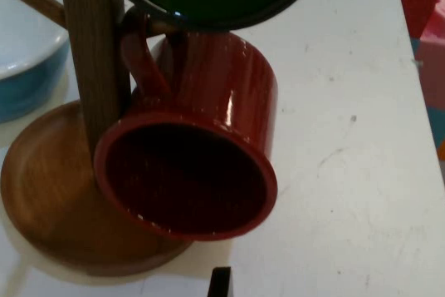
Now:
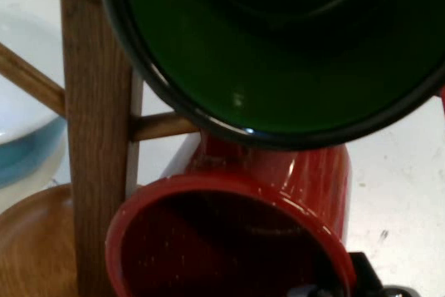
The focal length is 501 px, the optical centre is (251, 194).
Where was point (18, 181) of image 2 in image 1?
[34, 107]
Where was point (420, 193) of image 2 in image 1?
[383, 81]
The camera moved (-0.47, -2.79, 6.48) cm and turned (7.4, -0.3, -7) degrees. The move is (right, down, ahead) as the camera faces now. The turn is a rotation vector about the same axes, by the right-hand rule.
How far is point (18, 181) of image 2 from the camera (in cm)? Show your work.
Match in image 1: (34, 107)
Lens distortion: small
With the camera's turn undone = (34, 107) rotated by (-7.4, 0.3, 7) degrees = (49, 148)
Disparity in y = 148 − 181 = -33 px
Pixels from centre = 148 − 194 = -46 px
Depth = (focal length × move down − pixels from centre × move ahead) ÷ disparity = (501 × (-2.79) − (-46) × 6.48) ÷ (-33) = (-1397.79 − (-298.08)) ÷ (-33) = -1099.71 ÷ (-33) = 33.3 cm
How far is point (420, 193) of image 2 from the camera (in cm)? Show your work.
Match in image 1: (383, 81)
Lens distortion: small
With the camera's turn undone = (383, 81) rotated by (-7.4, 0.3, 7) degrees = (392, 164)
Disparity in y = 164 − 193 = -29 px
Pixels from centre = 164 − 194 = -30 px
Depth = (focal length × move down − pixels from centre × move ahead) ÷ disparity = (501 × (-2.79) − (-30) × 6.48) ÷ (-29) = (-1397.79 − (-194.4)) ÷ (-29) = -1203.39 ÷ (-29) = 41.5 cm
